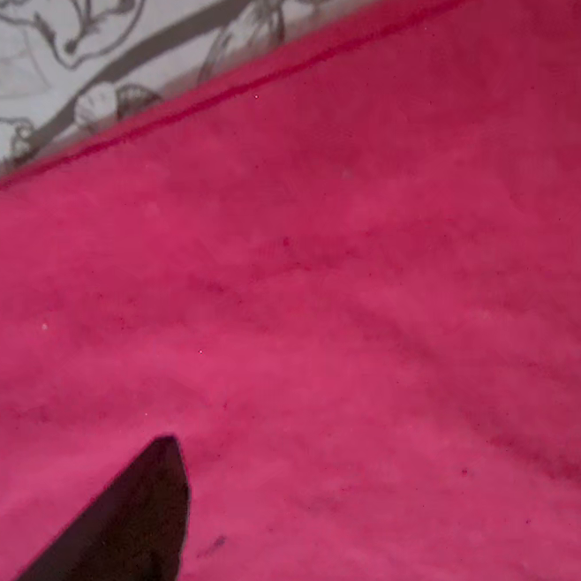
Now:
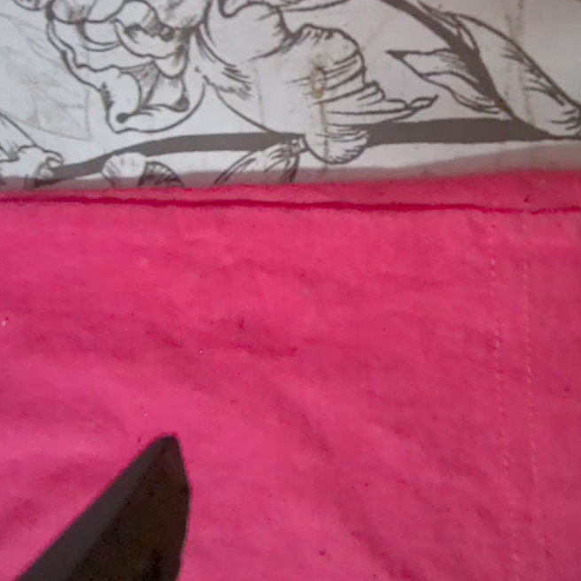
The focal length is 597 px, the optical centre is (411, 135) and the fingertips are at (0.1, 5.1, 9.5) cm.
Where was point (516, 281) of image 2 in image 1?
out of view
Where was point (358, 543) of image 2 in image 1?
[502, 450]
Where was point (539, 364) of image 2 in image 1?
out of view
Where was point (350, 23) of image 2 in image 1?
out of view
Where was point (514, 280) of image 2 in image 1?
out of view
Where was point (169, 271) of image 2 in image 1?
[185, 208]
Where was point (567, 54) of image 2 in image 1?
out of view
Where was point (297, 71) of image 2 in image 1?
out of view
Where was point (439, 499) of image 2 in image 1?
out of view
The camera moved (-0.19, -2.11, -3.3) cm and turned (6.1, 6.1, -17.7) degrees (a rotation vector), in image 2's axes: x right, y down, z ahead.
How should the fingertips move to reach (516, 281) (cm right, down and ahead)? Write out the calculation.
Match in image 1: out of view, so can't triangulate
Depth ≈ 12.2 cm
Right of the camera ≈ 2.1 cm
Down from the camera ≈ 2.8 cm
Offset = (right, down, depth) - fingertips = (2.1, 2.8, 12.2) - (0.1, 5.1, 9.5) = (2.0, -2.3, 2.7) cm
Between the fingers? no
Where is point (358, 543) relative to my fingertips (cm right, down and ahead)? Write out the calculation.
Match in image 1: (502, 450)
Lens distortion: small, but non-square pixels can throw off triangulation
Depth ≈ 14.4 cm
Right of the camera ≈ -1.3 cm
Down from the camera ≈ 9.2 cm
Offset = (right, down, depth) - fingertips = (-1.3, 9.2, 14.4) - (0.1, 5.1, 9.5) = (-1.4, 4.1, 4.9) cm
Between the fingers? no
